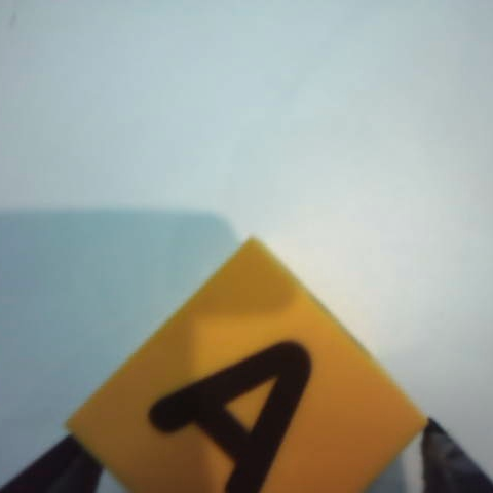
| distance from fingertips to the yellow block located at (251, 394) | 1.1 centimeters. |
